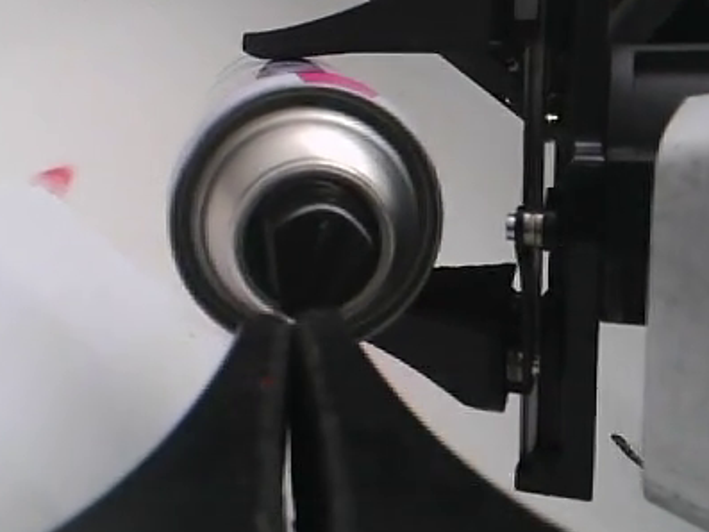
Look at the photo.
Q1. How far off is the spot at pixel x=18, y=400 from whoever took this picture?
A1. 31 centimetres.

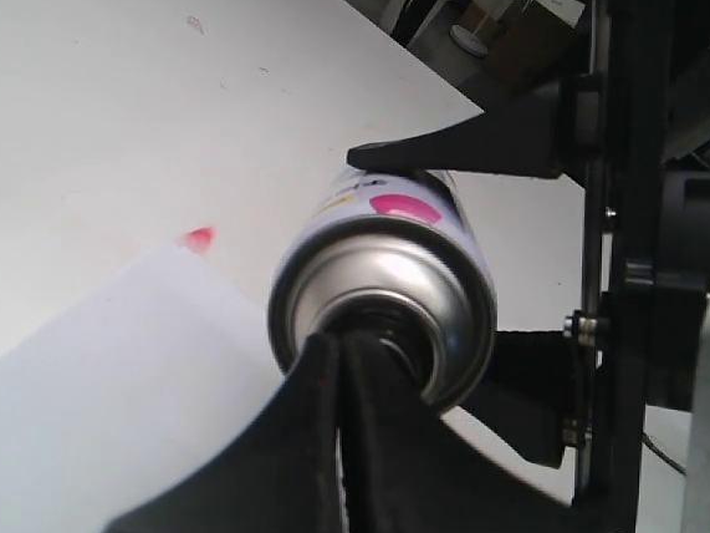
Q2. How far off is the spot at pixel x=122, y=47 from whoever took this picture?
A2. 46 centimetres.

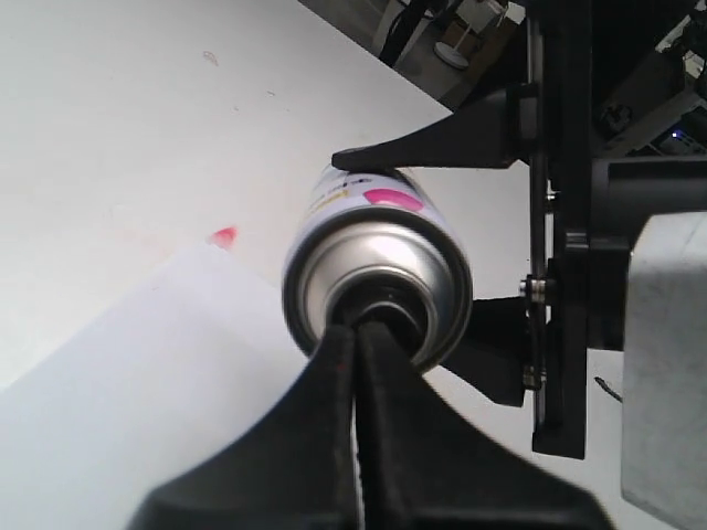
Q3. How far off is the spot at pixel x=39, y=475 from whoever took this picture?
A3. 24 centimetres.

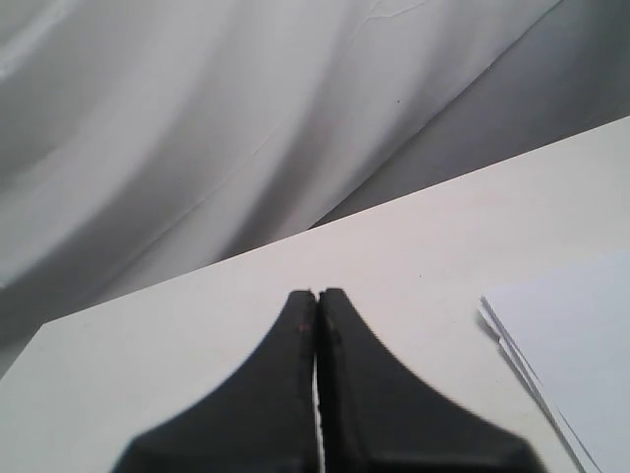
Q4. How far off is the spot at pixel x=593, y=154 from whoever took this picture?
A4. 65 centimetres.

